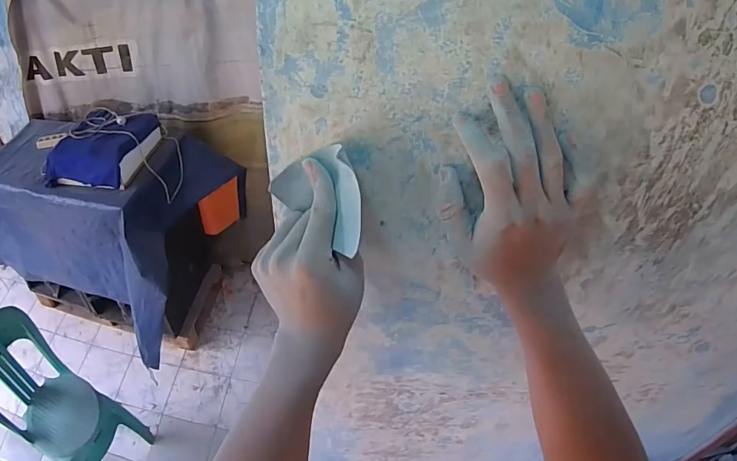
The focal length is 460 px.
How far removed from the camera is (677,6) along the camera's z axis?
9.24 inches

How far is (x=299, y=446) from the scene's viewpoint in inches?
14.41

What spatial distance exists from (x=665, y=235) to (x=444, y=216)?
0.774ft

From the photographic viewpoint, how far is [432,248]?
409 mm

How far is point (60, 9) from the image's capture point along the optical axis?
1.823m

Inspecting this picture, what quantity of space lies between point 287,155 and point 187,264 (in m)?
2.144

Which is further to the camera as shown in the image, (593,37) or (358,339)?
(358,339)

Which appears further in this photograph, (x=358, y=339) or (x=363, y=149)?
(x=358, y=339)

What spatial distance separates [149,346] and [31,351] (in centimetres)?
124.1

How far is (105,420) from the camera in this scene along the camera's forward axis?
1.477m

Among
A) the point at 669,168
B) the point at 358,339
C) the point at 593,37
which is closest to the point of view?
the point at 593,37

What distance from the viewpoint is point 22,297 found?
2390mm

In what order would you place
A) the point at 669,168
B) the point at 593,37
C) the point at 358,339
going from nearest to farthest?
the point at 593,37
the point at 669,168
the point at 358,339

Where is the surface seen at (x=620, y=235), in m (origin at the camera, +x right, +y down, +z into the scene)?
(0.237, 0.006, 0.381)

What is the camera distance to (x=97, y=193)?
67.10 inches

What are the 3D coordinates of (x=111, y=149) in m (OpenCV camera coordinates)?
(-1.041, -0.322, 1.616)

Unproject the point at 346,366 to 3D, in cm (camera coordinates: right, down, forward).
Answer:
(-2.7, 17.4, 56.5)

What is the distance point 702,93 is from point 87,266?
238.2 cm

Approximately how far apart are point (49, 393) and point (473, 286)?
1906mm

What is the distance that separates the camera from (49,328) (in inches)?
93.30

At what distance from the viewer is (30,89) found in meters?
2.135

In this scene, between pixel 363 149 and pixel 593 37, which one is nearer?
pixel 593 37

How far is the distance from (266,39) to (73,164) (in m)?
1.787
